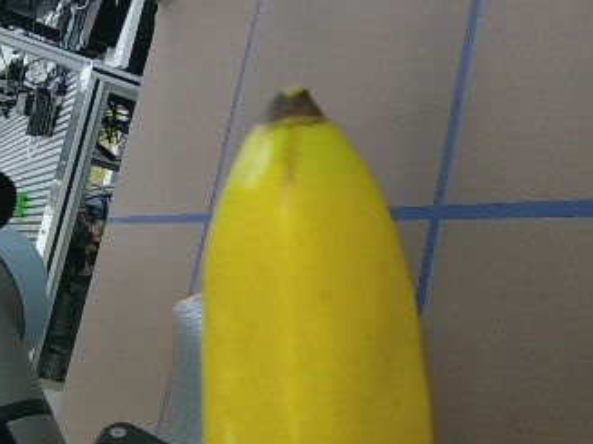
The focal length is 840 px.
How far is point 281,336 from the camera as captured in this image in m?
0.141

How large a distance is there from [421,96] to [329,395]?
1.729 feet

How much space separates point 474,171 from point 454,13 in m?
0.138

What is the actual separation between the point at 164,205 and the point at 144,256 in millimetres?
73

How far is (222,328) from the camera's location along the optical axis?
148 mm

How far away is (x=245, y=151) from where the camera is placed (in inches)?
6.20

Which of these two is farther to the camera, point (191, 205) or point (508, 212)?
point (191, 205)

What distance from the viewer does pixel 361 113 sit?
71.3cm

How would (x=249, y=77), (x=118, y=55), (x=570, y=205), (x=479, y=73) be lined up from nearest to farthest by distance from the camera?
(x=570, y=205), (x=479, y=73), (x=249, y=77), (x=118, y=55)

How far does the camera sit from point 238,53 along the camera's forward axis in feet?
3.242

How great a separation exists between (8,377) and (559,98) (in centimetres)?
35.6

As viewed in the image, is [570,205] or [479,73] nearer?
[570,205]

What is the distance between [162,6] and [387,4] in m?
0.680

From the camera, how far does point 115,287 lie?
3.837ft

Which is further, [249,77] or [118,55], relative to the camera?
[118,55]

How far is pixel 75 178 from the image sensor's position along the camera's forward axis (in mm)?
1820

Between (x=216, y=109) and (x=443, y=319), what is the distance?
52.2cm

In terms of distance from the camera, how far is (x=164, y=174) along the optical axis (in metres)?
1.113

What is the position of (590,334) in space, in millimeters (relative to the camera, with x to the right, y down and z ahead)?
(155, 59, 457)

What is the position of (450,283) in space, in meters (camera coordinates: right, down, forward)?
(0.101, 0.040, 0.562)

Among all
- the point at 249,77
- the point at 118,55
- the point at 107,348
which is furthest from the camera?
the point at 118,55

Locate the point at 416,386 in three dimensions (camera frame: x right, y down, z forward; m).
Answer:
(0.020, 0.028, 0.146)

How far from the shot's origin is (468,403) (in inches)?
20.53
